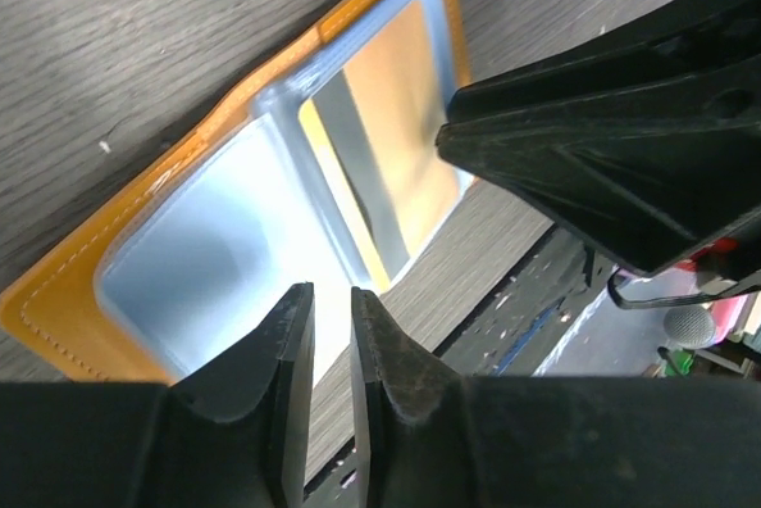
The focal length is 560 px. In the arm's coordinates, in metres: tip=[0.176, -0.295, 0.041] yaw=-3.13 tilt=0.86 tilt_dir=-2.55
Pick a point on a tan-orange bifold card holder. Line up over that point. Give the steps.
Tan-orange bifold card holder: at (314, 136)
Going straight down, the gripper lands at: (279, 269)
Offset right in the picture ≈ 0.012 m
Offset up in the picture ≈ 0.038 m
Picture right, in the arm's axes = (cos(yaw), sin(yaw)) = (cos(-3.13), sin(-3.13)) = (-1.000, -0.012)
Picture up, in the arm's axes = (-sin(yaw), cos(yaw)) = (0.012, -1.000)
Move = offset right * picture right + offset up * picture up = 0.012 * (-1.000, -0.012) + 0.038 * (0.012, -1.000) = (-0.012, -0.038) m
New position = tip + move = (0.176, -0.295) + (-0.012, -0.038) = (0.164, -0.333) m
Distance to move = sqrt((-0.012)^2 + (-0.038)^2) = 0.040 m
Lined up already (within 0.02 m)? 0.040 >= 0.02, so no
